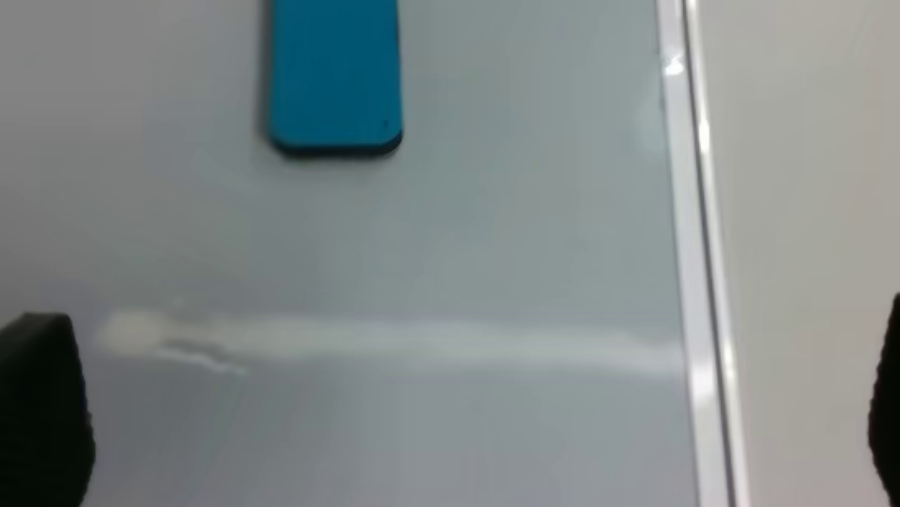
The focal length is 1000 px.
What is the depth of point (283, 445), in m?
0.36
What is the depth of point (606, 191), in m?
0.41
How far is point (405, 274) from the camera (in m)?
0.39
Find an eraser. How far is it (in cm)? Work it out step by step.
Pixel: (333, 28)
Endpoints: (269, 30), (398, 30)
Size in the image = 398 - 269 = 129 px
Real size ~ 5.2 cm
Distance = focal length * real size / size in the image = 1000 * 5.2 / 129 = 40.3 cm
